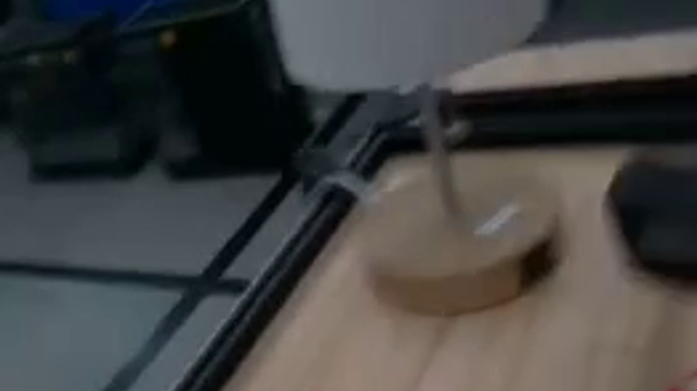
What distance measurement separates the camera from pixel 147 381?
198.8cm

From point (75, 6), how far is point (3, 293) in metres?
1.281

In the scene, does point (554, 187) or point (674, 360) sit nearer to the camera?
point (674, 360)

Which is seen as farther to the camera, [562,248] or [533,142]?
[533,142]

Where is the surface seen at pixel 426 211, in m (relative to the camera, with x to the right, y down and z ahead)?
(0.053, 0.013, 0.649)

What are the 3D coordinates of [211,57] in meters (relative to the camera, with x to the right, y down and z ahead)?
(-0.413, -0.410, 2.593)

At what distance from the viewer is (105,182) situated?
3030mm

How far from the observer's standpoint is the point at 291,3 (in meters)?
0.514

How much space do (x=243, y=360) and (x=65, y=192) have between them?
103.09 inches

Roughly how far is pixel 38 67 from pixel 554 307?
2704mm

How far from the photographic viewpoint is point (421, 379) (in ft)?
1.796

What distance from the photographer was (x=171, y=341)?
210.8 cm

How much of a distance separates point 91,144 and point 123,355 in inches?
45.44

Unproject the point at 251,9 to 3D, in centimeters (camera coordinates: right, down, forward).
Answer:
(-28.3, -52.2, 249.6)

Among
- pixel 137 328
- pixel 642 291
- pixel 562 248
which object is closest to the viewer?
pixel 642 291

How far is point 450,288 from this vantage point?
23.05 inches

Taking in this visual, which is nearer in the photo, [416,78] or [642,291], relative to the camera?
[416,78]

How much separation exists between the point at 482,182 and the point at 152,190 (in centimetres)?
232.8

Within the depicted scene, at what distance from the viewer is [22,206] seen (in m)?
3.054

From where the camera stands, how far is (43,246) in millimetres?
2736

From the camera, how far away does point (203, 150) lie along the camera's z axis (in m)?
2.775

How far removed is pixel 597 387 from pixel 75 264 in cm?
228.9

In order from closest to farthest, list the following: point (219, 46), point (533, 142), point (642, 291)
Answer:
point (642, 291) → point (533, 142) → point (219, 46)
